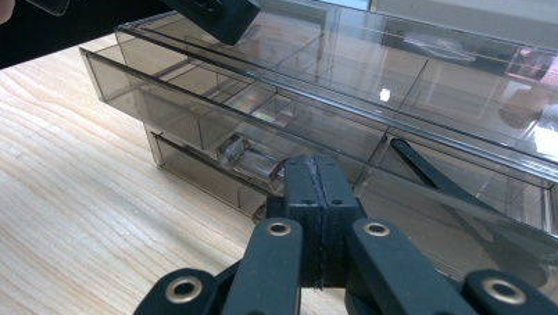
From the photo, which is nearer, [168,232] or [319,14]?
[168,232]

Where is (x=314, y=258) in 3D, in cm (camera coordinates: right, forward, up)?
(0.9, 8.0, -2.7)

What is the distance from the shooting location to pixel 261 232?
6.8 centimetres

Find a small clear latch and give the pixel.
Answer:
[249, 157]

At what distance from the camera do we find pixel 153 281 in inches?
6.62

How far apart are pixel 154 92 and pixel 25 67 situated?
29.9cm

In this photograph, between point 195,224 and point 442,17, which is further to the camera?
point 442,17

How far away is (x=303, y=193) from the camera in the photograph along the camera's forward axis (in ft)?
0.269

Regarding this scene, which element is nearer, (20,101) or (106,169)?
(106,169)

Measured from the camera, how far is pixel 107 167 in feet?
0.765

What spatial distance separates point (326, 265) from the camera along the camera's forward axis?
8.0 centimetres

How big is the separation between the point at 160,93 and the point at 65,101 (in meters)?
0.201

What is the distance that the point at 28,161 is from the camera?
0.235 meters

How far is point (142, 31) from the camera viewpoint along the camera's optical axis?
166mm

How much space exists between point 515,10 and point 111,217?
54.82 inches

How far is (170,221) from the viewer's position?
0.650 ft

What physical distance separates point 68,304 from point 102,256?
0.028 meters

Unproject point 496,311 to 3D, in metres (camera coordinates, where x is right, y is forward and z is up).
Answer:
(0.036, 0.048, -0.025)
